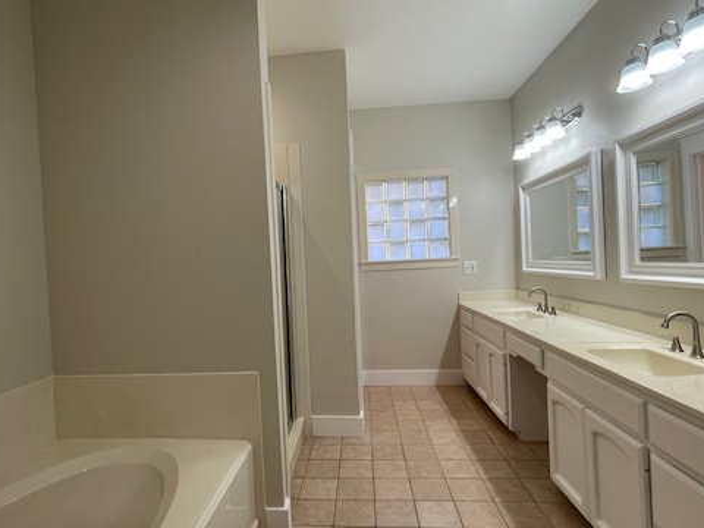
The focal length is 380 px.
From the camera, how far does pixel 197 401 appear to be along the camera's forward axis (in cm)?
155

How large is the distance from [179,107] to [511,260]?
3109 mm

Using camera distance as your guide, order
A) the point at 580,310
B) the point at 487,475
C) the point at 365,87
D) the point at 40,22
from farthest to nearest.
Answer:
1. the point at 365,87
2. the point at 580,310
3. the point at 487,475
4. the point at 40,22

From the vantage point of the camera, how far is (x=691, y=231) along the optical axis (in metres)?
1.75

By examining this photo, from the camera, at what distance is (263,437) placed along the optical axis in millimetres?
1553

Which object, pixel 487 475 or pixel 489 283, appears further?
pixel 489 283

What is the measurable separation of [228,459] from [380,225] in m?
2.70

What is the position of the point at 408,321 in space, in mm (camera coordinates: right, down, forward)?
(534, 558, 3674)

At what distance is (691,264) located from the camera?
1.74 m

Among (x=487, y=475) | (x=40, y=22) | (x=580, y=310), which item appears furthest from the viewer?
(x=580, y=310)

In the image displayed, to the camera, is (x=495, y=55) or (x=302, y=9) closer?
(x=302, y=9)

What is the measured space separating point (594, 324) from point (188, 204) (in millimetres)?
2325

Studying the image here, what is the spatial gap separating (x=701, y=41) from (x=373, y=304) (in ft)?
9.04

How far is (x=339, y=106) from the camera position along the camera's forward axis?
261 cm

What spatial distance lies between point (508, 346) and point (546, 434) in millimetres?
651

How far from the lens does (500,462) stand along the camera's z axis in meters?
2.28

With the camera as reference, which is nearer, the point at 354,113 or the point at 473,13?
the point at 473,13

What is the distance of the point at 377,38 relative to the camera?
2.52 meters

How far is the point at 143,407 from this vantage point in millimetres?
1552

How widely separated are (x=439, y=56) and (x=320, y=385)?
253 centimetres

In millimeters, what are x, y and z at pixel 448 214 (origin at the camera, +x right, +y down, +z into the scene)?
(908, -471, 3661)

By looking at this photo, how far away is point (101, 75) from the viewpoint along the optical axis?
153 cm

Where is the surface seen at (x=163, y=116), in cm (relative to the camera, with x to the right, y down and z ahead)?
(-79, -62, 154)
